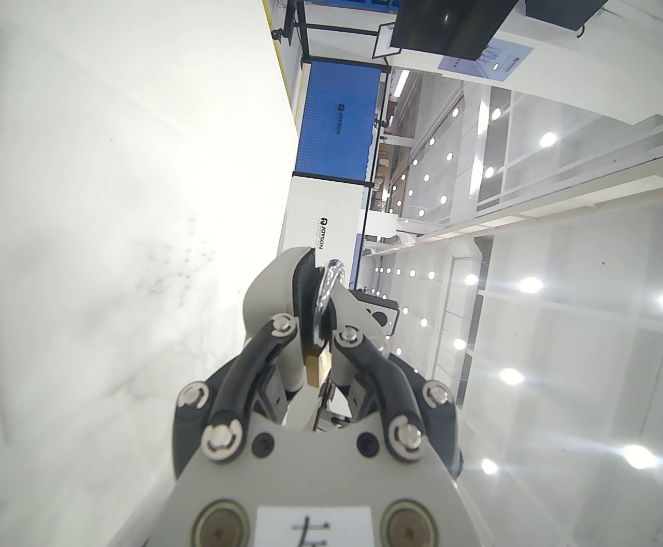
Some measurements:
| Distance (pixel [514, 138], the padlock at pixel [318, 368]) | 6.09 m |
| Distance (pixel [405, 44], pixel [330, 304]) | 2.82 m |
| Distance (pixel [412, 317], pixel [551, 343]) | 3.04 m |
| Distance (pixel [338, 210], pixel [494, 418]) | 4.93 m |
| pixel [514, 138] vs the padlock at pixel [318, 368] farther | Pixel [514, 138] |
